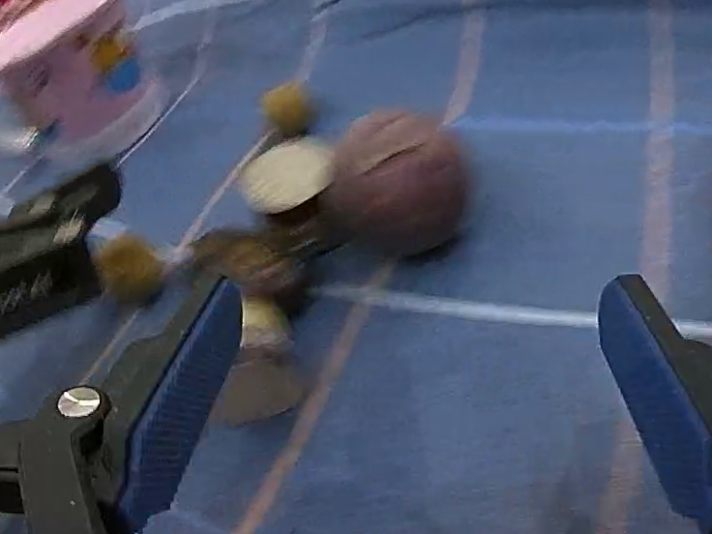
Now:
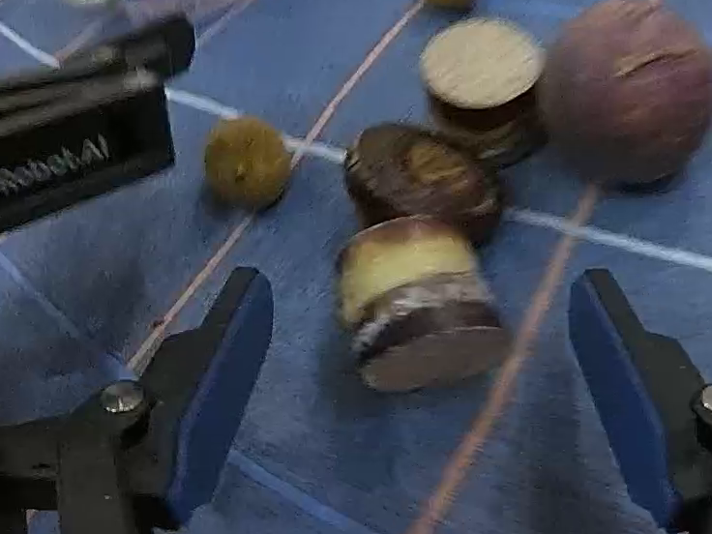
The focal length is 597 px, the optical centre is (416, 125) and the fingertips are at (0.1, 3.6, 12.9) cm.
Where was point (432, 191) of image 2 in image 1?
[250, 277]
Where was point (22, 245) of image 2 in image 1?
out of view
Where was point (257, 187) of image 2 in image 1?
[137, 286]
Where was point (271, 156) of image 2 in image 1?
[145, 261]
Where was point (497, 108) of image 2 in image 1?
[295, 209]
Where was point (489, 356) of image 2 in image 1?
[295, 394]
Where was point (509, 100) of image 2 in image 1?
[302, 202]
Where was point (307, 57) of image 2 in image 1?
[183, 184]
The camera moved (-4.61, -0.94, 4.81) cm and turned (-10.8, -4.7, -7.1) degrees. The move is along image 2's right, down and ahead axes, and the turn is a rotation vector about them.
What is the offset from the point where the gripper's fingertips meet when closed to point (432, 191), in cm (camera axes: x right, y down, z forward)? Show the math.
Match in image 1: (250, 277)
Lens distortion: too large to triangulate
Estimated depth: about 14.1 cm
Right of the camera = (x - centre x) * depth / focal length = (432 - 416) * 14.1 / 597 = 0.4 cm
Down from the camera = (y - centre y) * depth / focal length = (191 - 125) * 14.1 / 597 = 1.6 cm
From the fingertips = (right, down, depth) - fingertips = (0.4, 1.6, 14.1) - (0.1, 3.6, 12.9) = (0.3, -2.0, 1.2) cm
Would the fingertips close on that exact spot? no
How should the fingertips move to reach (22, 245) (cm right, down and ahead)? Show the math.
Match in image 1: out of view, so can't triangulate
Estimated depth: about 17.7 cm
Right of the camera: about -14.2 cm
Down from the camera: about 4.3 cm
From the fingertips = (right, down, depth) - fingertips = (-14.2, 4.3, 17.7) - (0.1, 3.6, 12.9) = (-14.3, 0.7, 4.8) cm
Would the fingertips close on that exact spot? no
